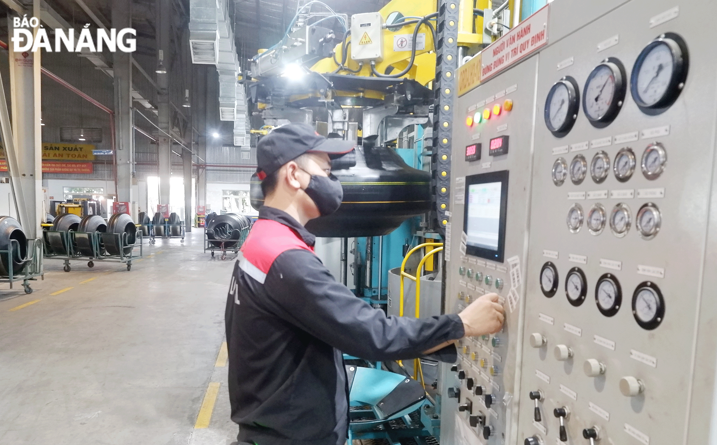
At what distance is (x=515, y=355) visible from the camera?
1.32m

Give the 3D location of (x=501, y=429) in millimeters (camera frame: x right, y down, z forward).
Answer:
(475, 687, 1405)

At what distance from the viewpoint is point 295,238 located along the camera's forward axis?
1.37m

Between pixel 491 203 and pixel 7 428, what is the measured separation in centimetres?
373

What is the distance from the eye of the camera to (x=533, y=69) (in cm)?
128

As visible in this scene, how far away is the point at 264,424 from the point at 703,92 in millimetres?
1407

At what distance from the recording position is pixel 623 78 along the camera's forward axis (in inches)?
37.6

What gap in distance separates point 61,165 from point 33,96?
17750 mm

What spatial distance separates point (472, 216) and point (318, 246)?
3.59 m

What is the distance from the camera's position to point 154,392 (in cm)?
366

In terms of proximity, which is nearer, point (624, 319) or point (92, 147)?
point (624, 319)

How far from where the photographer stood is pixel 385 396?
267cm

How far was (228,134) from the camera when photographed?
2489 centimetres

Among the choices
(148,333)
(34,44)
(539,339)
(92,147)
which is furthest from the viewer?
(92,147)

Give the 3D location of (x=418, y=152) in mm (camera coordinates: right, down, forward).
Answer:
(600, -700, 4250)

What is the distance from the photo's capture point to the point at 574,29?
44.1 inches

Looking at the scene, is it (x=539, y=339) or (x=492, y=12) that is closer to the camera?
(x=539, y=339)

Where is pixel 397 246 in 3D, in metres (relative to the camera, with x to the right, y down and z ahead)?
(0.41, 0.25, 4.42)

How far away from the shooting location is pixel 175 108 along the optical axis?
18.2 m

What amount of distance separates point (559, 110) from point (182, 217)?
2467cm

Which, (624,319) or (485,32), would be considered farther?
(485,32)

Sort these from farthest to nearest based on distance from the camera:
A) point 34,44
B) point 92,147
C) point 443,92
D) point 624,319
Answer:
point 92,147 → point 34,44 → point 443,92 → point 624,319

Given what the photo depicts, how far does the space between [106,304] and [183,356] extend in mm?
2870
